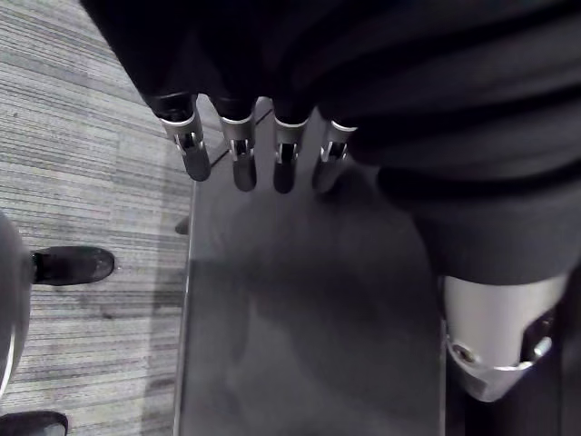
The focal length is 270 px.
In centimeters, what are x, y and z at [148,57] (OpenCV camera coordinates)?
(-3.7, -4.1, 6.7)

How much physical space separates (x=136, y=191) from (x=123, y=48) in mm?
558

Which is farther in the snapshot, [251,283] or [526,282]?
[251,283]

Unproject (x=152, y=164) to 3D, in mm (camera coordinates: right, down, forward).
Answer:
(-299, -125, 566)

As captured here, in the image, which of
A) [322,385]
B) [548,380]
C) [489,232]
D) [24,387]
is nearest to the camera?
[489,232]

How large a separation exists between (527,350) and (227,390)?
10.21 inches

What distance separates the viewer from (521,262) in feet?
0.200

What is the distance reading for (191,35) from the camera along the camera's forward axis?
0.062 meters

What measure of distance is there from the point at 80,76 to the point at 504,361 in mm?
718

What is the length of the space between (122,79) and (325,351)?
2.132 ft

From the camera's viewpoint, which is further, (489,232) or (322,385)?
(322,385)

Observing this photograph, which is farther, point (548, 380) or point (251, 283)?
point (251, 283)

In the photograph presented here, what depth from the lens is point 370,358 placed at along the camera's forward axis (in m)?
0.132

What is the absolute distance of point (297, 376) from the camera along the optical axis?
6.97 inches

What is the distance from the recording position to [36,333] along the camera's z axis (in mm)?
459

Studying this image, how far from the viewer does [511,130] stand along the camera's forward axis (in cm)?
4.8

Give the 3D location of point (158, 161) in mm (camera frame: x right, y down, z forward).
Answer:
(-290, -134, 571)

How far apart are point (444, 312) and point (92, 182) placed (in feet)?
2.022

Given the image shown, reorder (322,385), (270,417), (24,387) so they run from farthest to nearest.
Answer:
(24,387)
(270,417)
(322,385)

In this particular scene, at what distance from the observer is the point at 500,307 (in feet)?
0.222

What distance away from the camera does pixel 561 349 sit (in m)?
0.097

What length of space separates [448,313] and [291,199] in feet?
0.438

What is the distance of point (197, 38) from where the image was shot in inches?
2.49
